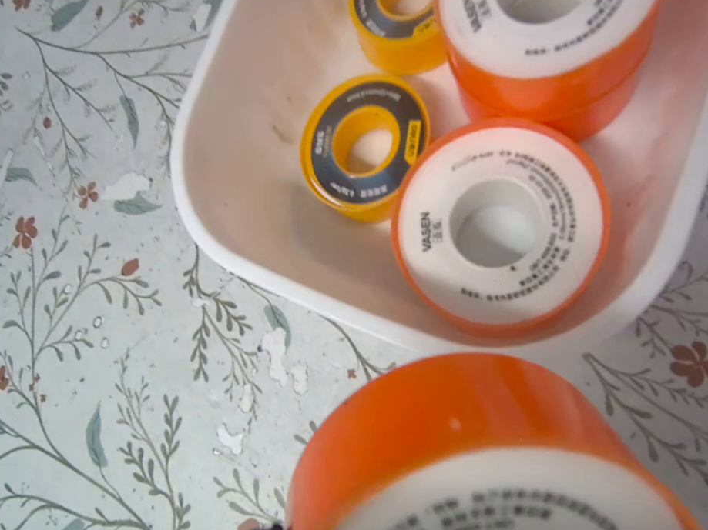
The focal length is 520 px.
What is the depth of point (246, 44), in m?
0.199
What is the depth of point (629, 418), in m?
0.176
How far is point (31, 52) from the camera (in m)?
0.336
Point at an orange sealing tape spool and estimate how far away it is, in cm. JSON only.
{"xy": [502, 215], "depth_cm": 19.1}
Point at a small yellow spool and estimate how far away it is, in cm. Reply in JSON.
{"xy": [394, 20], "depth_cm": 22.2}
